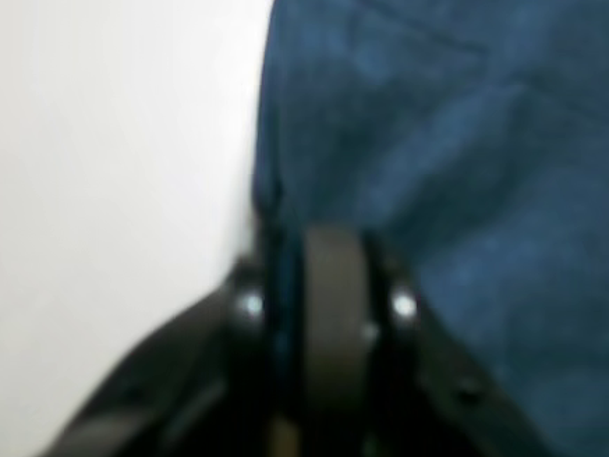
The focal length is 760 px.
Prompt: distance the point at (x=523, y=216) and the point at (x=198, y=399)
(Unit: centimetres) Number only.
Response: 10

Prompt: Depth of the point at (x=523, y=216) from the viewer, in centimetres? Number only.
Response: 16

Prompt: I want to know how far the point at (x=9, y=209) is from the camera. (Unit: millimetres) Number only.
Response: 173

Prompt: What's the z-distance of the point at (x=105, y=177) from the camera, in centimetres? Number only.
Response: 18

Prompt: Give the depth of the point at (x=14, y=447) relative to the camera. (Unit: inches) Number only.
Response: 6

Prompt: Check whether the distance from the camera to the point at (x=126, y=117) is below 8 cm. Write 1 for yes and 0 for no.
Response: 0

